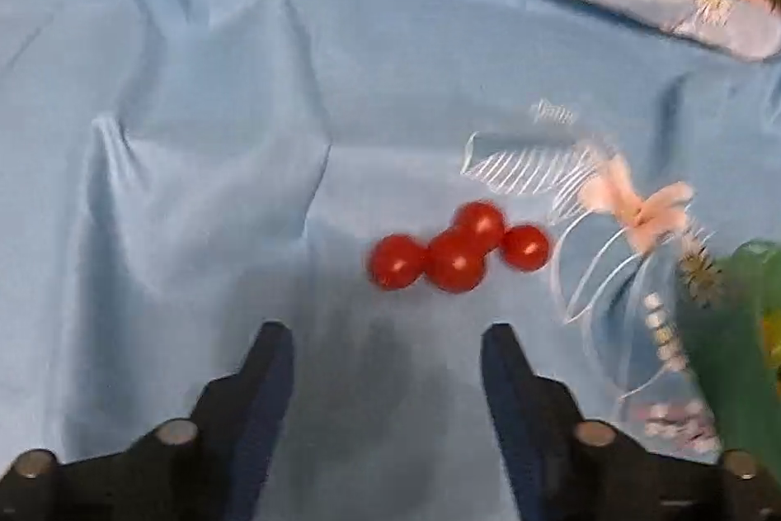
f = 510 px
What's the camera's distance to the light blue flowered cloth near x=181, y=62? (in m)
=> 0.293 m
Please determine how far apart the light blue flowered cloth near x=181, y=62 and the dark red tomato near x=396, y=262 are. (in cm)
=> 19.0 cm
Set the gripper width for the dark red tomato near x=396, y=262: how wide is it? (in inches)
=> 1.1 in
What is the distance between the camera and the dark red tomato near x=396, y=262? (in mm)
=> 236 mm
